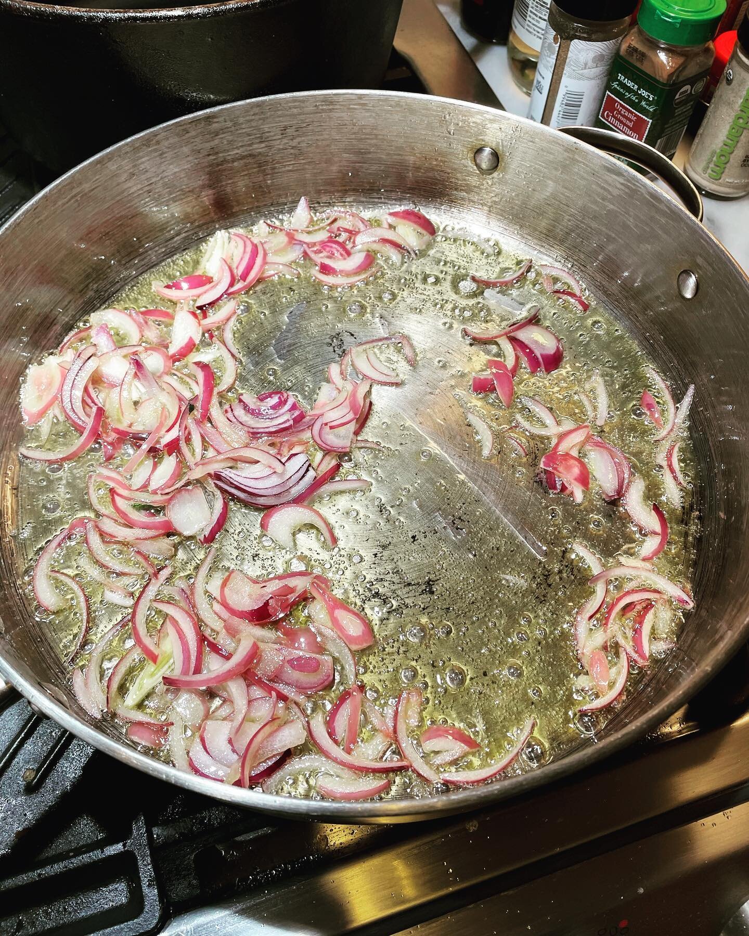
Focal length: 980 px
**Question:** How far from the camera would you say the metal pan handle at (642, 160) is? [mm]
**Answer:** About 529 mm.

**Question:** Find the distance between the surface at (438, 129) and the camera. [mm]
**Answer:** About 536 mm.

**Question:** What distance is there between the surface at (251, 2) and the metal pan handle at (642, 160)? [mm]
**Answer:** About 223 mm.

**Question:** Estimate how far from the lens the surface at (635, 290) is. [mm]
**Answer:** About 530 mm.

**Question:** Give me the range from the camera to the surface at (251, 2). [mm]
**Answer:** About 437 mm.

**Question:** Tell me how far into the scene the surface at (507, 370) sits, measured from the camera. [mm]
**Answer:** About 507 mm.

